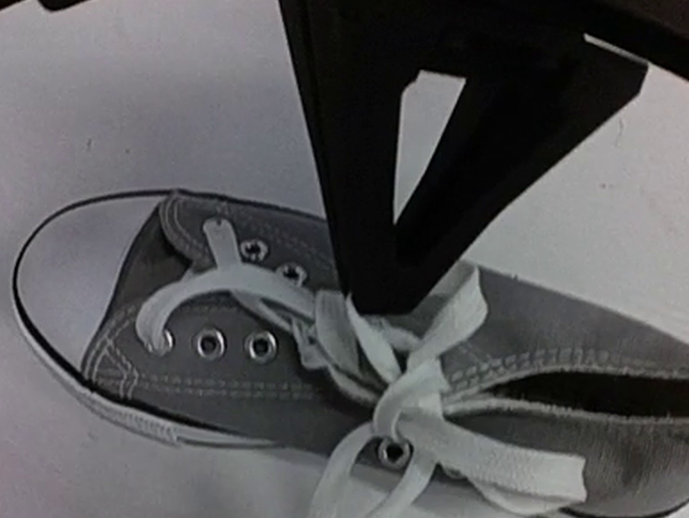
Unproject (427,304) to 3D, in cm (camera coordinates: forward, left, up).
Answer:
(15.8, -2.2, -1.2)

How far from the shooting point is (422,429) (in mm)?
140

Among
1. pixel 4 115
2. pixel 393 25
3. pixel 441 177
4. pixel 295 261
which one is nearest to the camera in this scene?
pixel 393 25

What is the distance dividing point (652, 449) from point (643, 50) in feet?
0.326

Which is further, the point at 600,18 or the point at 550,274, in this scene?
the point at 550,274

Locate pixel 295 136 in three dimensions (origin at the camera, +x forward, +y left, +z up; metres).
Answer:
(0.262, 0.022, 0.053)

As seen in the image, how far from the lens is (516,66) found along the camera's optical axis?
106mm

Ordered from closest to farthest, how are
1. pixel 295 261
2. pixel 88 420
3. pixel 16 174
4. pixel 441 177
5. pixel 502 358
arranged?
pixel 441 177 < pixel 502 358 < pixel 295 261 < pixel 88 420 < pixel 16 174

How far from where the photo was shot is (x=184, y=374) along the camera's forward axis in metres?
0.176

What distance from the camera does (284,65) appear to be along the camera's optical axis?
0.284 meters

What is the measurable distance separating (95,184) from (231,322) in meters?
0.130

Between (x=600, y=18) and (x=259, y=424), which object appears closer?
(x=600, y=18)

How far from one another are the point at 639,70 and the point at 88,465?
216 mm

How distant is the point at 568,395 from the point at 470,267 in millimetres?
47

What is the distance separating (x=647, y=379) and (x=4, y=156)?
1.005 ft

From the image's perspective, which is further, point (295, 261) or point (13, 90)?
point (13, 90)

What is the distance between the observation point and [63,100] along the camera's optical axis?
296mm

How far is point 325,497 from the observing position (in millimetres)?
188

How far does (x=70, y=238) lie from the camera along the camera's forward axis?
0.200 m

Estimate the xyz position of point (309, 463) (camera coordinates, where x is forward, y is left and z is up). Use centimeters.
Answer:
(19.8, 1.3, -6.9)

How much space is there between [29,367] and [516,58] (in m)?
0.219

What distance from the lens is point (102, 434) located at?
8.29 inches

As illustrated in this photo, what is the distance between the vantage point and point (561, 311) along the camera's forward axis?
0.163 meters
